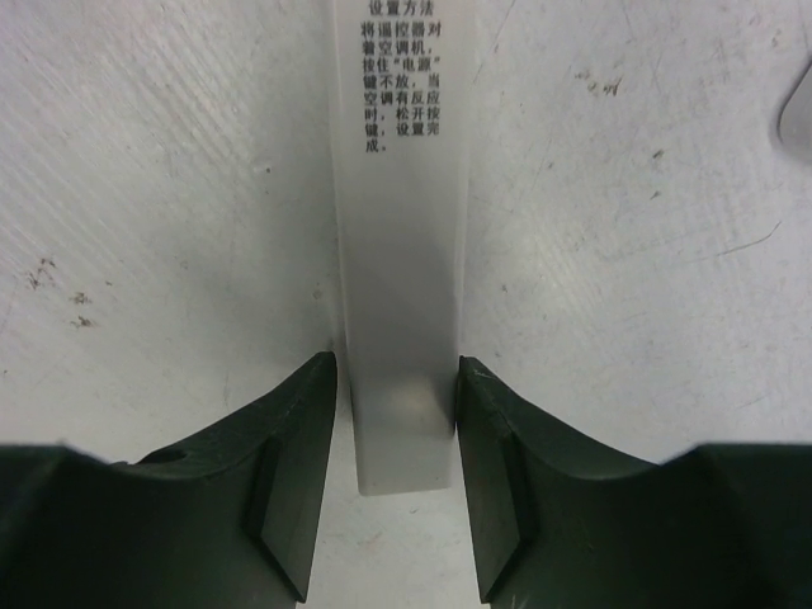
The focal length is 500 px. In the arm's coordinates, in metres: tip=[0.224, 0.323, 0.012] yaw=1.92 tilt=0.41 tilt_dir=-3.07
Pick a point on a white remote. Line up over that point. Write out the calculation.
White remote: pixel (400, 192)
Going straight down, the gripper lands at: (393, 365)
Error right in the image ~ 0.000 m
Error up in the image ~ 0.056 m
Image right, in the arm's axes = (cos(yaw), sin(yaw)) = (cos(1.92), sin(1.92)) = (-0.342, 0.940)
Image up, in the arm's axes = (-sin(yaw), cos(yaw)) = (-0.940, -0.342)
Move = error right * image right + error up * image up = 0.000 * (-0.342, 0.940) + 0.056 * (-0.940, -0.342) = (-0.053, -0.019) m
Goal = tip + move = (0.224, 0.323) + (-0.053, -0.019) = (0.171, 0.304) m
Length of the move = sqrt((-0.053)**2 + (-0.019)**2) = 0.056 m
Lined up before moving (within 0.02 m)? 0.056 >= 0.02, so no
